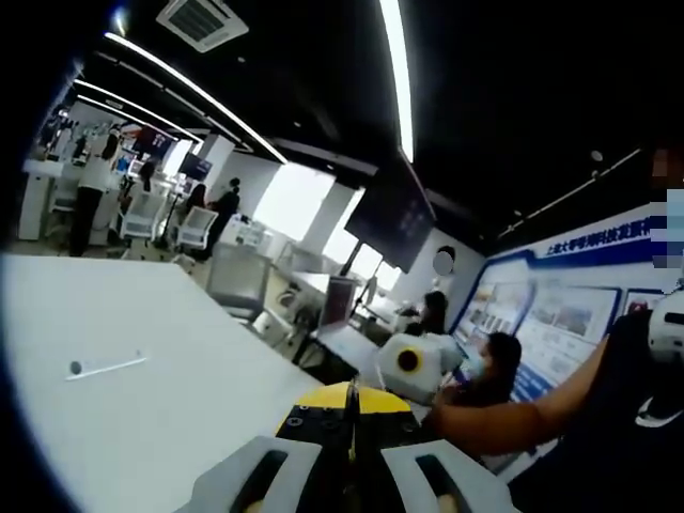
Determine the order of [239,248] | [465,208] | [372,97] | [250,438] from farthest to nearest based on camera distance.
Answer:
1. [465,208]
2. [372,97]
3. [239,248]
4. [250,438]

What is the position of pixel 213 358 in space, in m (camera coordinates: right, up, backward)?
(-0.421, -0.237, -0.553)

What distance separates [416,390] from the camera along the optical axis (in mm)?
190

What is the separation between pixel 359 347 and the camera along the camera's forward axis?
38.05 inches

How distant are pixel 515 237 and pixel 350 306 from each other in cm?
319.3

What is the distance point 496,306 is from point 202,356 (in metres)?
3.230

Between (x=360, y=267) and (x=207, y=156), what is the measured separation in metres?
4.963

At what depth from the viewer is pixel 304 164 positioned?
16.435 feet

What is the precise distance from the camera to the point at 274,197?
5.156 m

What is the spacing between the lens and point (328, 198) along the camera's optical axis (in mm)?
4945

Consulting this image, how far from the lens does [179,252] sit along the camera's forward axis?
102.93 inches

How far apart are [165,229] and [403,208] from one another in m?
3.686

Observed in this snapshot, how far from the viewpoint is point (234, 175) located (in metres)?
5.383

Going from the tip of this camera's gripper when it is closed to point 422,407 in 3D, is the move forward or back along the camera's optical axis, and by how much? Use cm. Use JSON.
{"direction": "forward", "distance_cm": 6.7}

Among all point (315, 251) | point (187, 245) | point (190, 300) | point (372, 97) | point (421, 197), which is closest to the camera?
point (190, 300)

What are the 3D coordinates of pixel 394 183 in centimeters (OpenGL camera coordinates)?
(14.5, 33.9, -74.2)

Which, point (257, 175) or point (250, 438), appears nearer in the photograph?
point (250, 438)

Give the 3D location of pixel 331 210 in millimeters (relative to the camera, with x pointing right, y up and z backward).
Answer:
(-497, 1556, -4920)

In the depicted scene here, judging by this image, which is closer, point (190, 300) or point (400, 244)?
point (190, 300)

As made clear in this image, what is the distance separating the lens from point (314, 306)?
2.226 metres

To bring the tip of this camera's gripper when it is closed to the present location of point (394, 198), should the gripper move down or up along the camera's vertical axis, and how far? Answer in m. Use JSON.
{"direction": "up", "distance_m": 0.347}

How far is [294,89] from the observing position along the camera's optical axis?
221.6 centimetres

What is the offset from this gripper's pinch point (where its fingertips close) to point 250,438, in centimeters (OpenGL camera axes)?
(-22.9, -30.6, -25.0)

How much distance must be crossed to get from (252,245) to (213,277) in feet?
11.211

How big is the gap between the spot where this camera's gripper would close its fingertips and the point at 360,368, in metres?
0.729

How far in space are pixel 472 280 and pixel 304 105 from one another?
442.3cm
